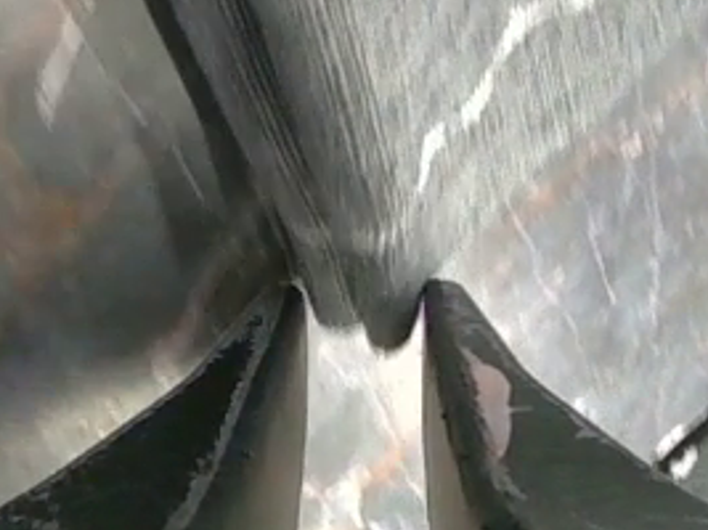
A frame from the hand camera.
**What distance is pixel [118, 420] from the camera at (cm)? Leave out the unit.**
14.3

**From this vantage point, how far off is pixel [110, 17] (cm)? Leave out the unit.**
11.7

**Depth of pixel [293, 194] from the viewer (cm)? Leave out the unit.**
14.0

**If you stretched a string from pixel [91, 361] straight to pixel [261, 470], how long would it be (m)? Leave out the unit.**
0.030

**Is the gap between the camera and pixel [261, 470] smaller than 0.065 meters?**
No.

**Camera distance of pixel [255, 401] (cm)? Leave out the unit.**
11.4

